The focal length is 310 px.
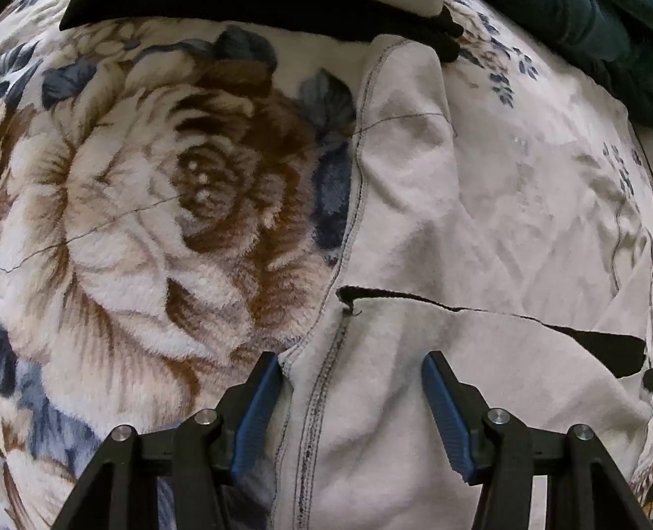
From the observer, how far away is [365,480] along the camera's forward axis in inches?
3.83

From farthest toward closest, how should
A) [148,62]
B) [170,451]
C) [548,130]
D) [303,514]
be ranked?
[548,130]
[148,62]
[303,514]
[170,451]

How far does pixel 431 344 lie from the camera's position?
117 mm

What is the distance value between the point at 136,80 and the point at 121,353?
135 mm

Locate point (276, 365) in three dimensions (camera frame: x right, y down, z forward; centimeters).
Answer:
(-1.9, 3.7, 10.5)

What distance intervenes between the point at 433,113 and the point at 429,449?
6.28 inches

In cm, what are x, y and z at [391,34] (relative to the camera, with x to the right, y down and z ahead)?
(3.9, -15.3, 15.2)

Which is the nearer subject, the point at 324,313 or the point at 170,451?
the point at 170,451

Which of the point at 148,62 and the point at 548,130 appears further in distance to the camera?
the point at 548,130

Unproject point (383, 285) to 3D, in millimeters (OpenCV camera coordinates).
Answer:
(22, 8, 114)

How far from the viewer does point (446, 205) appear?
12.4cm

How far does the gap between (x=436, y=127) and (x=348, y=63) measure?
0.07 m

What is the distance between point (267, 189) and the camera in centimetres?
12.4

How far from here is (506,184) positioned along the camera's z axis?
158mm

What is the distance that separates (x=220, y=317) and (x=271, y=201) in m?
0.05

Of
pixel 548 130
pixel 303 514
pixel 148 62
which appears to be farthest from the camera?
pixel 548 130

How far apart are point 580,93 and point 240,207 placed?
43.7 centimetres

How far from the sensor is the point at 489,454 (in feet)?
0.19

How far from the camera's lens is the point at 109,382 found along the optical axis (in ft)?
0.29

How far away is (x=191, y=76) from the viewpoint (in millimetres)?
124

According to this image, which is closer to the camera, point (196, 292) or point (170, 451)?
point (170, 451)

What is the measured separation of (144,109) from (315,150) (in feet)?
0.30

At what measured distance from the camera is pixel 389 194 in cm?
12.4
